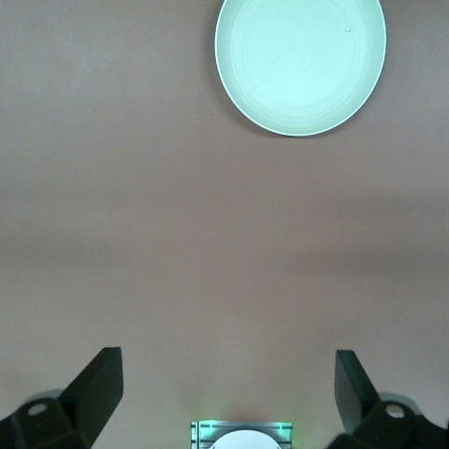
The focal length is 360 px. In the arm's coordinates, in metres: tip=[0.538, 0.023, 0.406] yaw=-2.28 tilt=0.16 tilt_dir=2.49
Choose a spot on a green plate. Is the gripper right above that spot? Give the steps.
Green plate: pixel (300, 65)
Going straight down, the gripper lands at: (243, 192)
Offset right in the picture ~ 0.085 m
Offset up in the picture ~ 0.181 m
Picture right, in the arm's axes = (cos(yaw), sin(yaw)) = (cos(-2.28), sin(-2.28)) = (-0.651, -0.759)
Picture up, in the arm's axes = (-sin(yaw), cos(yaw)) = (0.759, -0.651)
Move = offset right * picture right + offset up * picture up = 0.085 * (-0.651, -0.759) + 0.181 * (0.759, -0.651) = (0.082, -0.182) m
Goal = tip + move = (0.538, 0.023) + (0.082, -0.182) = (0.620, -0.159) m
Length of the move = sqrt(0.082**2 + (-0.182)**2) = 0.200 m
Lined up (within 0.02 m)? 0.200 >= 0.02, so no
